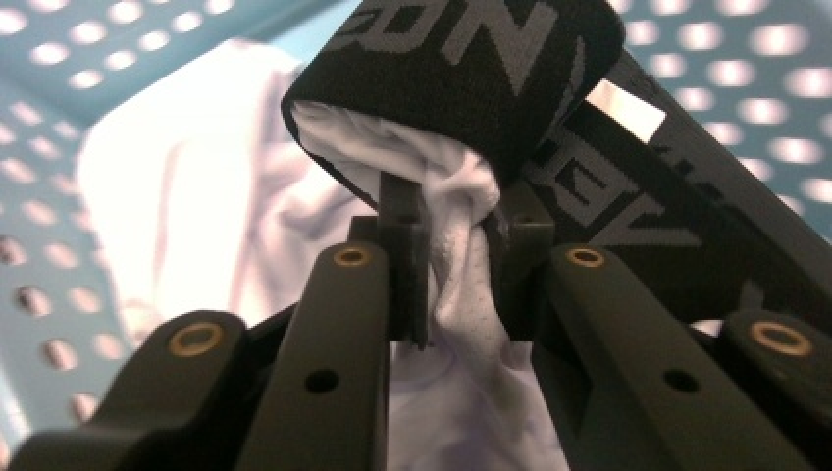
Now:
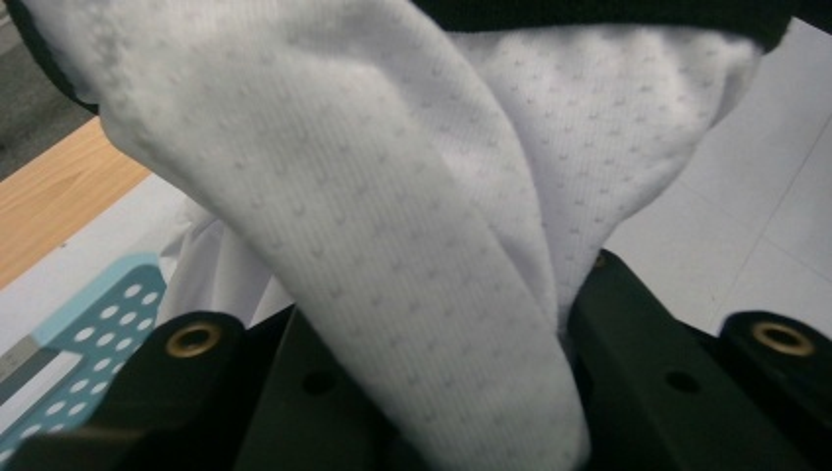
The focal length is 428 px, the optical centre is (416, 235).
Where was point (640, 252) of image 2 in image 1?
out of view
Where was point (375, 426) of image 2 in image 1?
on the gripper
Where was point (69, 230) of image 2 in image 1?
out of view
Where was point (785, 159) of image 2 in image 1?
out of view
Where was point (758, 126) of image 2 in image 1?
out of view
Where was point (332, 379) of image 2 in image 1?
on the gripper
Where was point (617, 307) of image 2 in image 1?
on the gripper
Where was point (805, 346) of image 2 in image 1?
on the gripper
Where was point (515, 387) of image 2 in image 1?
out of view
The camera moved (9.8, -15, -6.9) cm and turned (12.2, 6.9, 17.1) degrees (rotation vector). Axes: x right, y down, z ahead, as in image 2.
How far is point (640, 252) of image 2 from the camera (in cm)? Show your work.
Same point in image 1: out of view, so can't triangulate
Estimated depth ≈ 32.1 cm
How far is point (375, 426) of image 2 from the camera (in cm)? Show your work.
Same point in image 1: it moves with the camera, so can't triangulate
Estimated depth ≈ 5.7 cm
